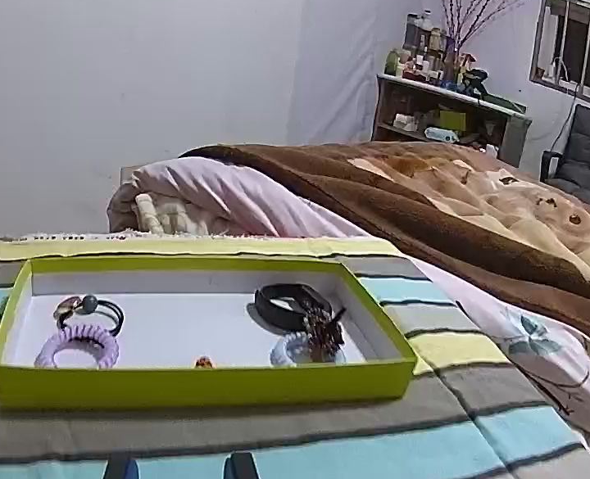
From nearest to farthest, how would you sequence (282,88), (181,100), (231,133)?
1. (181,100)
2. (231,133)
3. (282,88)

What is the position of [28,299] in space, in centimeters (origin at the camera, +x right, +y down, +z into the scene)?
(-21.2, 4.3, 36.2)

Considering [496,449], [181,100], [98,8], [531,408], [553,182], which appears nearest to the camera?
[496,449]

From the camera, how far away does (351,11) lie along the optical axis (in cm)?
220.1

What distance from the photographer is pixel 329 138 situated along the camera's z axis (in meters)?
2.384

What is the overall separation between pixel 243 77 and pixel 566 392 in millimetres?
1574

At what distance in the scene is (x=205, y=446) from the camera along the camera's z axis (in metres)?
0.269

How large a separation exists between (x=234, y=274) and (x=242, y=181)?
363 millimetres

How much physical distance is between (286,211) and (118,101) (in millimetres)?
944

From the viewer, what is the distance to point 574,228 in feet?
3.417

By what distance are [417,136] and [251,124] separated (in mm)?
998

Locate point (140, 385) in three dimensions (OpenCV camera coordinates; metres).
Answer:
(-0.090, 0.085, 0.277)

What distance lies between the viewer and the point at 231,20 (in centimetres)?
167.2

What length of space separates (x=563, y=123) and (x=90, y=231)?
235.2 cm

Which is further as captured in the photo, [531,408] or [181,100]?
[181,100]

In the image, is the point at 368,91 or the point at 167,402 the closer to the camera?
the point at 167,402

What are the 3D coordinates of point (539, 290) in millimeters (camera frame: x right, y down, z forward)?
(395, 62, 739)

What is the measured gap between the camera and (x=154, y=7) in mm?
1416

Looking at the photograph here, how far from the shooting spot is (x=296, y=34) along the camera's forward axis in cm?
196.6

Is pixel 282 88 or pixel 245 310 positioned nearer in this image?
pixel 245 310

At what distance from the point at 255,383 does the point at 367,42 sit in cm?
238.7

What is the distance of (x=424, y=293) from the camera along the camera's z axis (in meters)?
0.516

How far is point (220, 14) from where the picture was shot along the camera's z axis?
1630 millimetres
